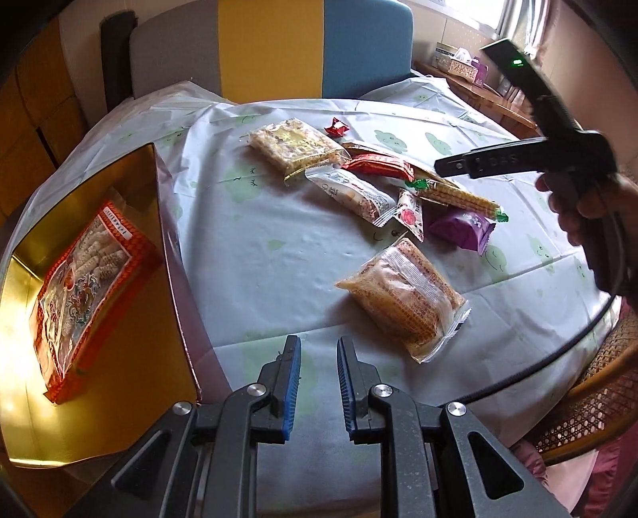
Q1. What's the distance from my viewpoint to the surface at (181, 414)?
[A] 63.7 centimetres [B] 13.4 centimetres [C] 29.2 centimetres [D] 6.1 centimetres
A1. [D]

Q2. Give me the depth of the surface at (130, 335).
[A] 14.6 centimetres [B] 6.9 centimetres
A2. [A]

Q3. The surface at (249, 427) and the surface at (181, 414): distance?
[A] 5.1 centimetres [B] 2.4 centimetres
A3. [B]

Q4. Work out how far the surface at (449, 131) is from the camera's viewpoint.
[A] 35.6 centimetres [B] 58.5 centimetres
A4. [A]

